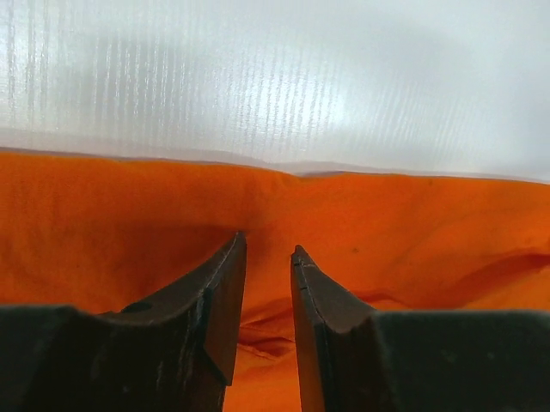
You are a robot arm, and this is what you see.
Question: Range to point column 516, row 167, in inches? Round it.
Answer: Its depth is about 10 in.

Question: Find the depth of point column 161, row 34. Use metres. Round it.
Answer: It's 0.13 m away.

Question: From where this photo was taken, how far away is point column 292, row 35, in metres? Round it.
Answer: Somewhere near 0.15 m.

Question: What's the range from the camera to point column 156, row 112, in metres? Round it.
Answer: It's 0.13 m away.

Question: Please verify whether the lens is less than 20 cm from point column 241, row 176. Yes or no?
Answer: yes

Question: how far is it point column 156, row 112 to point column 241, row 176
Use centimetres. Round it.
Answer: Estimated: 4 cm.

